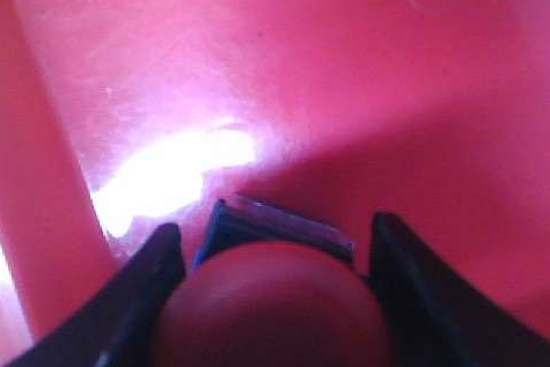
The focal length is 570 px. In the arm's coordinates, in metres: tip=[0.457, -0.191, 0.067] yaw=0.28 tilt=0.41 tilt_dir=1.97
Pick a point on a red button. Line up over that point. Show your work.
Red button: pixel (273, 318)
Where the gripper would land: (286, 265)
Error right in the picture ≈ -0.001 m
Error up in the picture ≈ 0.000 m
Picture right, in the arm's axes = (cos(yaw), sin(yaw)) = (cos(0.28), sin(0.28)) = (0.961, 0.276)
Picture up, in the arm's axes = (-sin(yaw), cos(yaw)) = (-0.276, 0.961)
Move = error right × picture right + error up × picture up = -0.001 × (0.961, 0.276) + 0.000 × (-0.276, 0.961) = (-0.001, 0.000) m
Target = tip + move = (0.457, -0.191) + (-0.001, 0.000) = (0.456, -0.191) m
Length of the move = √((-0.001)² + 0.000²) = 0.001 m
Lined up before the move (within 0.02 m)? 0.001 < 0.02, so yes
